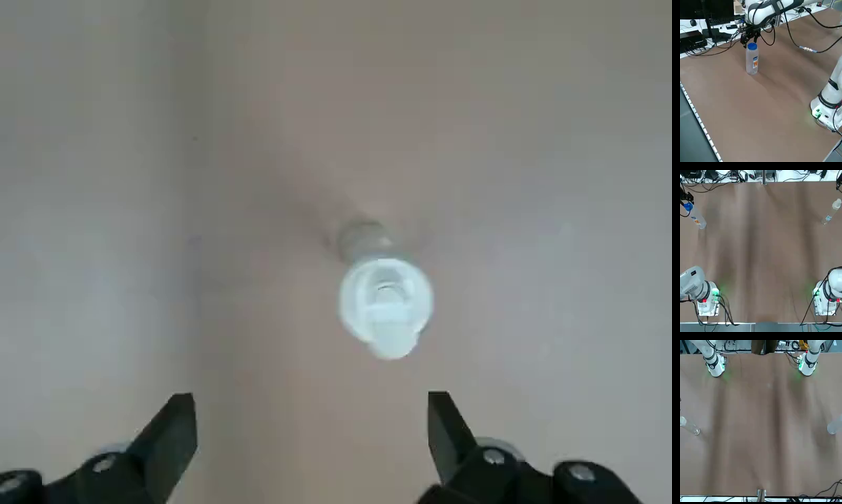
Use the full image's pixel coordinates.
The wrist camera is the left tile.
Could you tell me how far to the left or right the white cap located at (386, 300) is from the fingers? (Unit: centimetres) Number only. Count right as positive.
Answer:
3.7
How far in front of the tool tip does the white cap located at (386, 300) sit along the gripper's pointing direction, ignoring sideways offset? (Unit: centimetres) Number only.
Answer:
8.7
